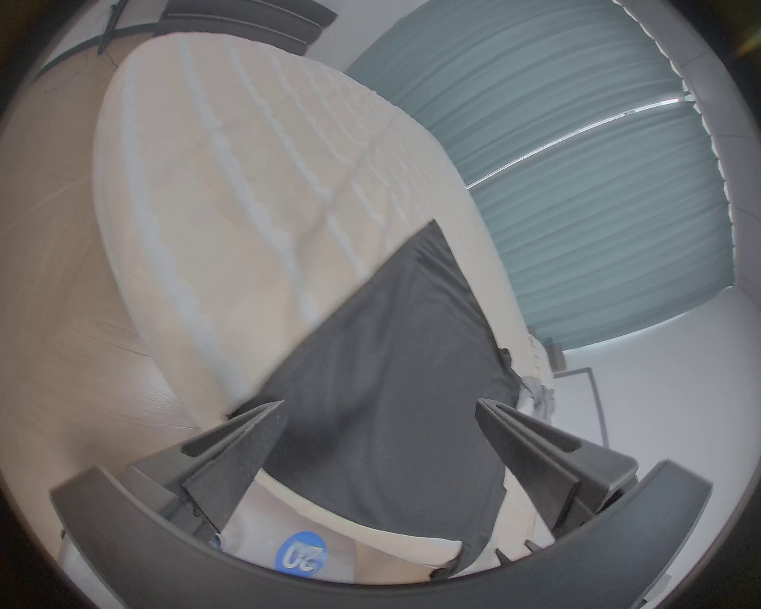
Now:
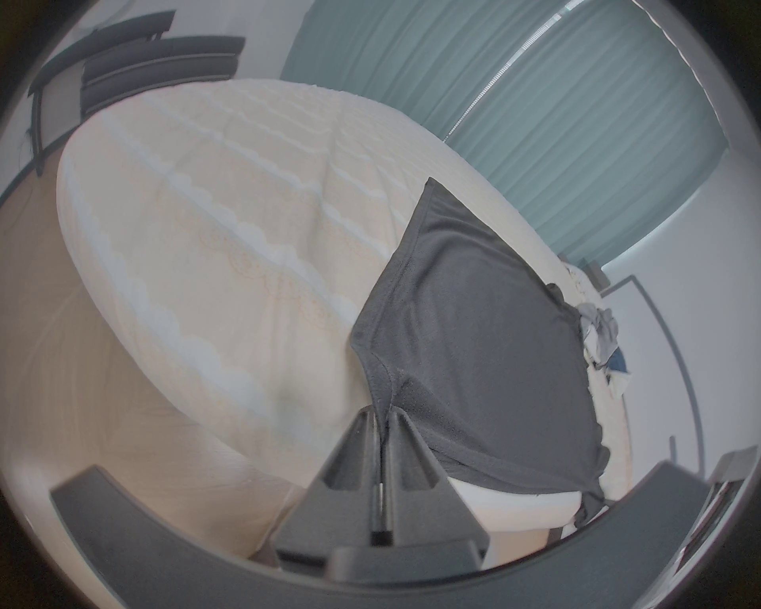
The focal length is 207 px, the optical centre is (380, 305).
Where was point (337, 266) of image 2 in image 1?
[317, 268]
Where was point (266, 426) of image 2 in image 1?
[214, 371]
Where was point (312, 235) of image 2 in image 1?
[308, 235]
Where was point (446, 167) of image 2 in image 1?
[455, 213]
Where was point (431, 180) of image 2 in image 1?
[433, 221]
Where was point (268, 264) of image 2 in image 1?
[263, 246]
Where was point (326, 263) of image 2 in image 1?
[309, 263]
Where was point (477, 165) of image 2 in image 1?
[489, 220]
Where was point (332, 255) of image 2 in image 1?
[317, 258]
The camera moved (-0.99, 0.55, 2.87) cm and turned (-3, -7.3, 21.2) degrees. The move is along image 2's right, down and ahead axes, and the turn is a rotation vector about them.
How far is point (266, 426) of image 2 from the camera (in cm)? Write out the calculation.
Match in image 1: (214, 371)
Lens distortion: too large to triangulate
Estimated depth ≈ 8.5 cm
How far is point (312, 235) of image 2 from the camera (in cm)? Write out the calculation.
Match in image 1: (308, 235)
Lens distortion: small
Without the rotation = (308, 235) rotated by (3, 7.3, -21.2) degrees = (314, 252)
Disparity in y = 252 - 235 = 17 px
Pixels from centre = 252 - 305 = -53 px
Depth = (focal length · move down - pixels from centre · move ahead) / disparity = (207 · 0.55 - (-53) · 2.87) / 17 = (113.85 - (-152.11)) / 17 = 265.96 / 17 = 15.6 cm
